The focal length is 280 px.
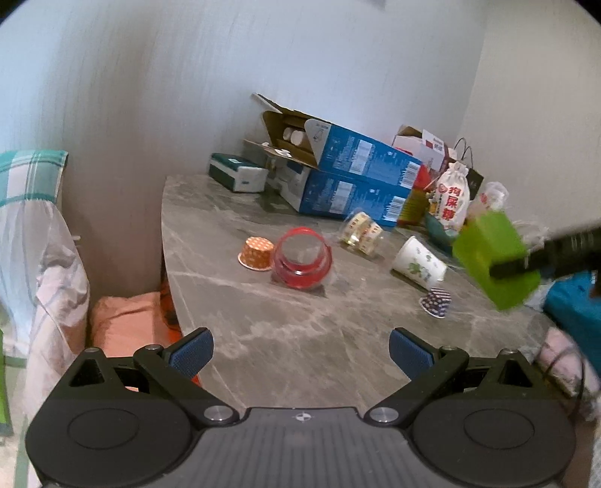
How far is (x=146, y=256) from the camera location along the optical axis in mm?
715

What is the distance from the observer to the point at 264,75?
59.6cm

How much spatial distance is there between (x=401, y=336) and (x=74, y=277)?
65.0 centimetres

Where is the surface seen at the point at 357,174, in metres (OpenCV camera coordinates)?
(0.126, -0.200, 0.585)

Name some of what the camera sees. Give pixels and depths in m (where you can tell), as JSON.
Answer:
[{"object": "clear printed cup", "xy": [361, 233]}, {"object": "green cup", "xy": [496, 259], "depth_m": 0.203}, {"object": "orange dotted cup", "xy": [257, 253], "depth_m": 0.344}, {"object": "white paper cup", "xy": [419, 263], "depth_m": 0.425}, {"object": "red-banded clear cup", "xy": [302, 259]}, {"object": "small purple cup", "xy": [436, 302], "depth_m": 0.373}]

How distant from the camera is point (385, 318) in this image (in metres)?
0.338

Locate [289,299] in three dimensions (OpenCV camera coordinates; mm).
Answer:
(-12, 39, 318)

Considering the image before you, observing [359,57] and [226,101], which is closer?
[226,101]

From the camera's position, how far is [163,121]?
0.552 meters

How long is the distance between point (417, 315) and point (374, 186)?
14.42 inches

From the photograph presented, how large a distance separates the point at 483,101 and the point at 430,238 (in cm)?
79.6

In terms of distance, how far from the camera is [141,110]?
1.665ft

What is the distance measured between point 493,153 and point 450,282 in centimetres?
79.5

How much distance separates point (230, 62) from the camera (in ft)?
1.768

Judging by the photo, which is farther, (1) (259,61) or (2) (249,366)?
(1) (259,61)

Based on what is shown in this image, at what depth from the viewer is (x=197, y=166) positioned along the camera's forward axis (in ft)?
2.161

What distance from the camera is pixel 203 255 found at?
1.129 feet

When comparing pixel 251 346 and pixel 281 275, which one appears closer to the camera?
pixel 251 346
